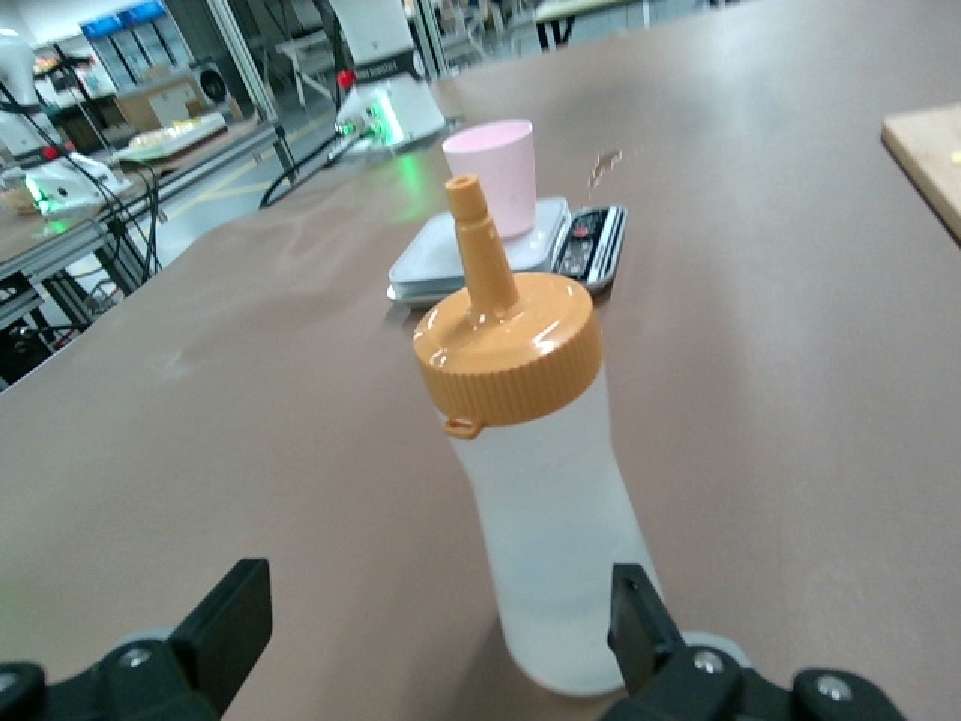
How far forward of the tool tip is the cup, along the tool axis, in cm? Roughly is fine.

Close to 32 cm.

Would you say the bottle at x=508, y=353 is less than 4 cm from the gripper's fingertips?

No.

Operator check: the cup left or right of TCP?

Hmm, right.

Find the gripper-frame vertical offset from the pointing axis to the cup. Give it in cm. Roughly is fine.

Go 19 cm up.

